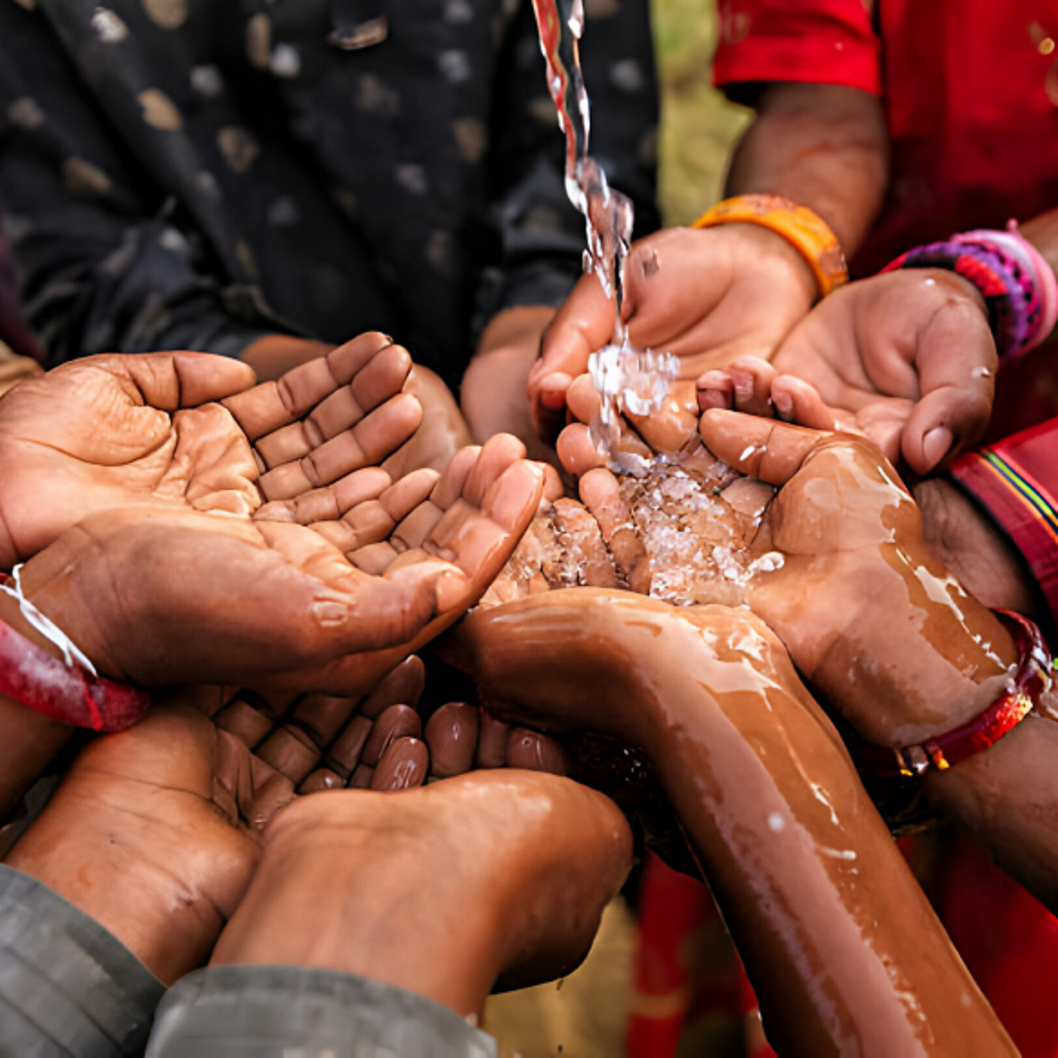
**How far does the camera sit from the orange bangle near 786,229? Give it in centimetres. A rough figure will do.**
approx. 42 centimetres

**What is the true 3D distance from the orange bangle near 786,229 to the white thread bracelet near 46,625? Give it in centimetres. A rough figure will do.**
approx. 32 centimetres

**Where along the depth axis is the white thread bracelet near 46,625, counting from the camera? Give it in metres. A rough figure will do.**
approx. 0.27 metres

